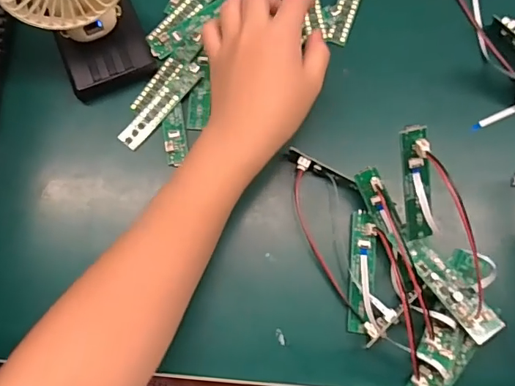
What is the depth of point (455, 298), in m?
0.298
